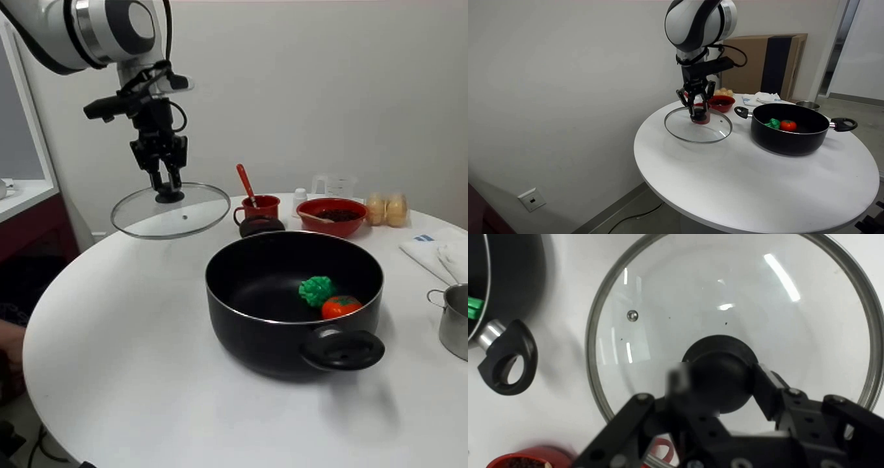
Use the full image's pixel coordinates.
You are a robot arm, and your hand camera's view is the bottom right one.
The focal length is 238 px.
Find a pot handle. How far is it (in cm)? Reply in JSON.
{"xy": [529, 361], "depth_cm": 22.7}
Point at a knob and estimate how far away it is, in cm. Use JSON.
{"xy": [721, 347], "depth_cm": 16.2}
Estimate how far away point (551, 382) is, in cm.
35.9
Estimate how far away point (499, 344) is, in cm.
23.4
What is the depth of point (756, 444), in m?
0.09
